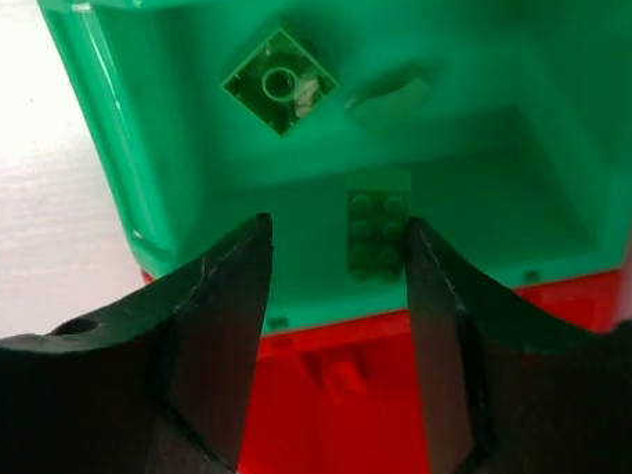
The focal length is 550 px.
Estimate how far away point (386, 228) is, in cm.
13.9
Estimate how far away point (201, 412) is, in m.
0.087
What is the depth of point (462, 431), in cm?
6.8
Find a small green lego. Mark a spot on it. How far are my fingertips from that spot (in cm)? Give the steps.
Where the fingertips would meet: at (335, 227), depth ≈ 14.9 cm
Small green lego: at (281, 83), depth ≈ 20.1 cm
Forward = object depth - fingertip depth = 20.1 - 14.9 = 5.2 cm
Right of the fingertips ≈ -2.2 cm
Down from the fingertips ≈ -4.7 cm
Distance = √(forward² + right² + down²) = √(5.2² + (-2.2)² + (-4.7)²) = 7.3 cm
